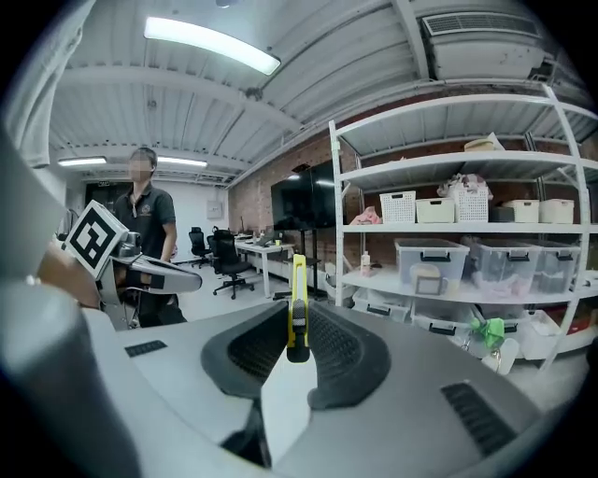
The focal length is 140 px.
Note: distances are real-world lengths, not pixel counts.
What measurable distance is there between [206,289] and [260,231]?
1.774 meters

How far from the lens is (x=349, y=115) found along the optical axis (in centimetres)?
155.4

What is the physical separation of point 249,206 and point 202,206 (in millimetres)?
2278

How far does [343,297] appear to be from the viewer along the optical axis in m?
1.389

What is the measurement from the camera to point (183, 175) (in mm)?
3767

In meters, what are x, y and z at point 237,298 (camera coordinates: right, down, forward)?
(-0.973, 0.996, 2.054)

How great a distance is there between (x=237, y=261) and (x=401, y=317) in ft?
8.558

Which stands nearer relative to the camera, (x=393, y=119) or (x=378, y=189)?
(x=393, y=119)

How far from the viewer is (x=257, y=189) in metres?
3.434

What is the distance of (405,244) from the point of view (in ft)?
3.177

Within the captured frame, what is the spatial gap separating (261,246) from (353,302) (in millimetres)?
1555

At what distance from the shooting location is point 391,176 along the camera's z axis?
1.005 m

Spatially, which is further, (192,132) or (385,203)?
(192,132)

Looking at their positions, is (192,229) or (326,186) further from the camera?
(192,229)

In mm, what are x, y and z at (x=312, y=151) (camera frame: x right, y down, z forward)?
(219, -1371, 2116)

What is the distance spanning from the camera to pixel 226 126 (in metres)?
2.023

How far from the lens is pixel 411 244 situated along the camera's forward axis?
956mm

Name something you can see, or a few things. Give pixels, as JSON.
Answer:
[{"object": "utility knife", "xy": [297, 279]}]
